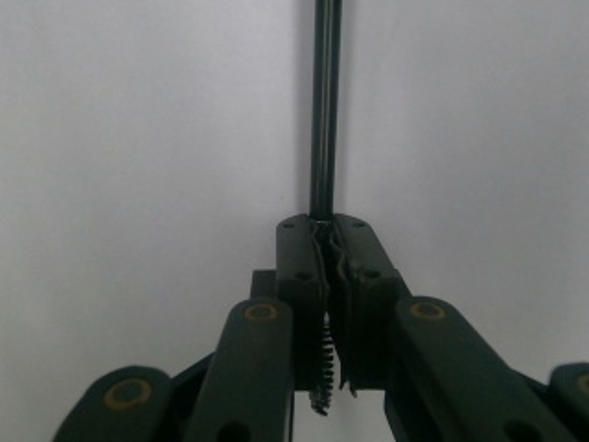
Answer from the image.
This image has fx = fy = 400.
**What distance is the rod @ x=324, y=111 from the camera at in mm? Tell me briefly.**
Depth: 99 mm.

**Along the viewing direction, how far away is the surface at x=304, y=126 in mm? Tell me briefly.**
That's 105 mm.

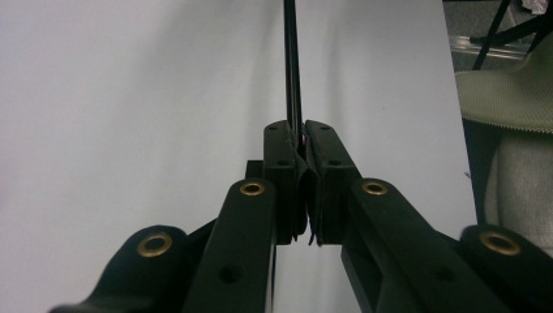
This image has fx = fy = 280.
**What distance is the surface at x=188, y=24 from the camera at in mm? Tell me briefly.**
Depth: 232 mm.

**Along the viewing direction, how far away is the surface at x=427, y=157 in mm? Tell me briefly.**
That's 160 mm.

